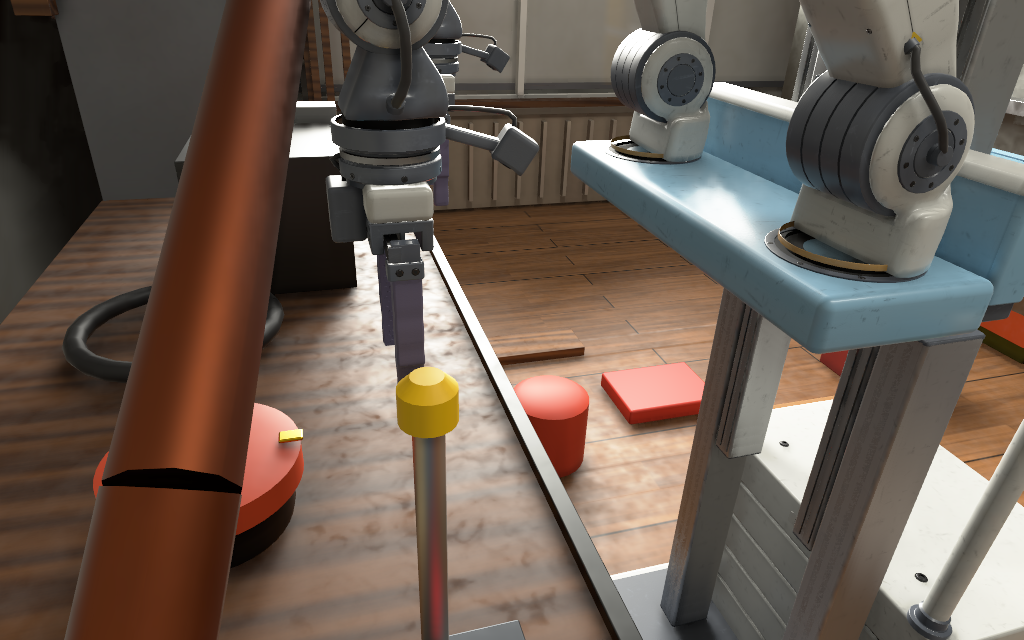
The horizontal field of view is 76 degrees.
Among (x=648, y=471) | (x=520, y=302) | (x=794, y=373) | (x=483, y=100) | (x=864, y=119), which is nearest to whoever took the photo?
(x=864, y=119)

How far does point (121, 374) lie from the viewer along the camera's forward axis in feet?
2.708

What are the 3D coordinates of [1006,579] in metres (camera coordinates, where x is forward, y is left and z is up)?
(0.947, -0.708, -0.372)

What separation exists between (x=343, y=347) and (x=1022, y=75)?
289.0 centimetres

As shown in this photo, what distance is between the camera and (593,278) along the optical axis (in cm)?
337.4

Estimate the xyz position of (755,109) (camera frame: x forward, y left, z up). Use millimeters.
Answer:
(820, -302, 261)

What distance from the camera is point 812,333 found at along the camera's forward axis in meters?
0.511

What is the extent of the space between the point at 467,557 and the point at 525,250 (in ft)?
10.231

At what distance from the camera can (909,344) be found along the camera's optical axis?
70.6 cm

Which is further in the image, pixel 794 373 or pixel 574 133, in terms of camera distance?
pixel 574 133

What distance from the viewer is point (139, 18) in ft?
4.952

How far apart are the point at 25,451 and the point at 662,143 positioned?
2.738 ft

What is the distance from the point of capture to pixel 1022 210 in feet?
1.728

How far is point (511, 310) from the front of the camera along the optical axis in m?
3.023

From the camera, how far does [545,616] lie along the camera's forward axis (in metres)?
0.575

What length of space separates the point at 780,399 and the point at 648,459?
2.183 feet

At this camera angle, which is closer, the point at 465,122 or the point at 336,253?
the point at 336,253

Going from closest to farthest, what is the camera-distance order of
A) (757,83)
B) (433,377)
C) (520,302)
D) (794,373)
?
(433,377) → (794,373) → (520,302) → (757,83)

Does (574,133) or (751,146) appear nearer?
(751,146)

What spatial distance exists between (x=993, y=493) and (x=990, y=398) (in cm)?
213.4

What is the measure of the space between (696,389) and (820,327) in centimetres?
194.0

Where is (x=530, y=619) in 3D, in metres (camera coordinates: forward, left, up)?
(0.571, -0.016, -0.259)

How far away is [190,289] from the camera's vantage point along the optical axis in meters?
0.220
